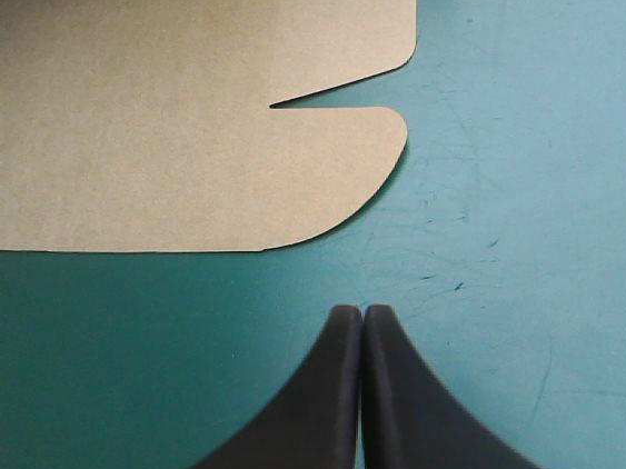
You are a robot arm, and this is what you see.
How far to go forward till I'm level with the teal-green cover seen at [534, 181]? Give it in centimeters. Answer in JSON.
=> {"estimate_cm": 20.9}
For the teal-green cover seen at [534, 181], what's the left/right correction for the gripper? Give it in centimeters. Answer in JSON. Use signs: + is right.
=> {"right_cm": 10.5}
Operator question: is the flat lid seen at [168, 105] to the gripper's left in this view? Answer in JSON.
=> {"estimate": true}
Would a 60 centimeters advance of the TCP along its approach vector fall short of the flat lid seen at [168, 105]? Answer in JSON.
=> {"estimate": false}
